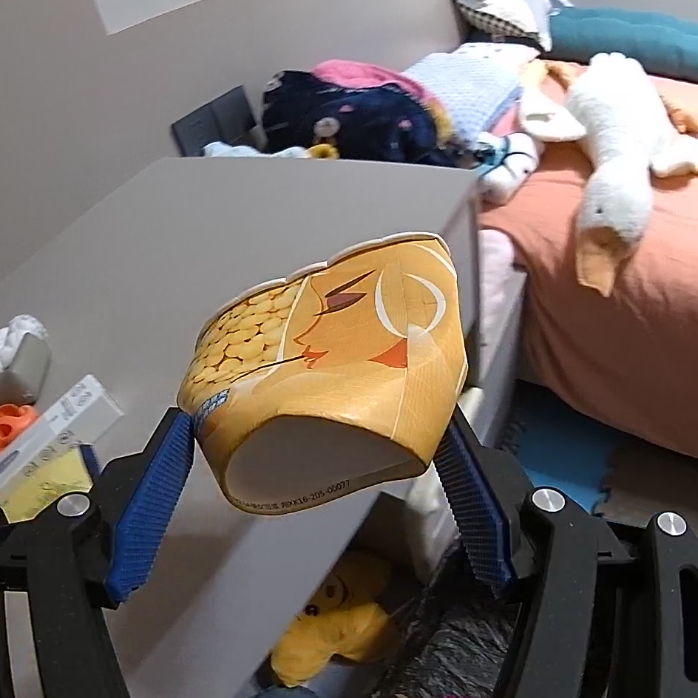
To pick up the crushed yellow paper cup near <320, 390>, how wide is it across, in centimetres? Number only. 7.1
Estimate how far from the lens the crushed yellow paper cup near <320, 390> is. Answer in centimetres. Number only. 9.9
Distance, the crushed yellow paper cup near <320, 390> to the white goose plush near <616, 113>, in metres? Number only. 1.017
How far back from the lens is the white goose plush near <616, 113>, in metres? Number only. 0.756
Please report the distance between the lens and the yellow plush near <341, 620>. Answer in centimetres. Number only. 67.7
